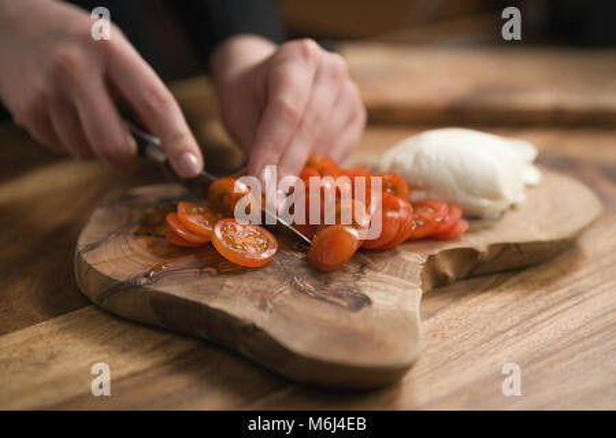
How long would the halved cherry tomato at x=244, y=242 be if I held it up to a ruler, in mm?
32 millimetres.
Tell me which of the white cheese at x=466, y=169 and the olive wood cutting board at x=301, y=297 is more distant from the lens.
The white cheese.
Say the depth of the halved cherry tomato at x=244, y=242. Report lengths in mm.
447 millimetres.
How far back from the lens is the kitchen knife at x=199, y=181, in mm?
507 millimetres.
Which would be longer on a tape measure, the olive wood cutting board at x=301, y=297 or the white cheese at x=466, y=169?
The olive wood cutting board.
